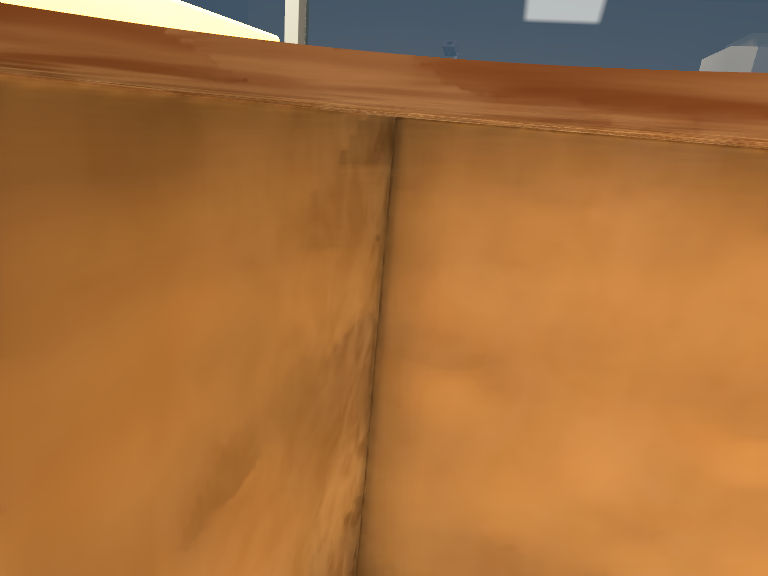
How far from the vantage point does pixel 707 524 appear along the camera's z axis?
0.342 meters

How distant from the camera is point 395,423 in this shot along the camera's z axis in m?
0.391

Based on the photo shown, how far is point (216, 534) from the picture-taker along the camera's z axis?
0.626ft

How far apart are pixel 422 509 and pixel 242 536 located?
0.227 metres

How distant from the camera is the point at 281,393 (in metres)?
0.226

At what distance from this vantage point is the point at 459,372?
0.363 meters

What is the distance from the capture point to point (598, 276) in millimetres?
317

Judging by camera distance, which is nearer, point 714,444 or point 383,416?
point 714,444

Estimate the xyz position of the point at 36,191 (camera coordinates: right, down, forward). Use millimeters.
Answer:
(-68, -19, 98)

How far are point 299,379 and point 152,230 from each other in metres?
0.129

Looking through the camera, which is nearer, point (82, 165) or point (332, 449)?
point (82, 165)

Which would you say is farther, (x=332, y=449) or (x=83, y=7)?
(x=332, y=449)

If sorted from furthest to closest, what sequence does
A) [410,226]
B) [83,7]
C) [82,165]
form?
[410,226], [83,7], [82,165]

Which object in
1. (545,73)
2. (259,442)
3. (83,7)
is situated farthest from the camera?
(259,442)

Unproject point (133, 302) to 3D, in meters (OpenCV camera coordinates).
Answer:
(-0.064, 0.004, 0.129)

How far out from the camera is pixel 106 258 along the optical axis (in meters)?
0.118

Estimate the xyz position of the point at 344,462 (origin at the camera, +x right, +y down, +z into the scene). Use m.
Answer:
(-0.027, 0.120, 0.347)

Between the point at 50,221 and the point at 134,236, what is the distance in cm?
2.3

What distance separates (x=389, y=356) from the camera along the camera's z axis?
1.235 feet

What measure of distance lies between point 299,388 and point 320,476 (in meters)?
0.084

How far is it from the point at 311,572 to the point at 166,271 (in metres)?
0.255

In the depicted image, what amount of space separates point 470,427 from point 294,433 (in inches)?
6.61

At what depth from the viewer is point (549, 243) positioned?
1.050 ft
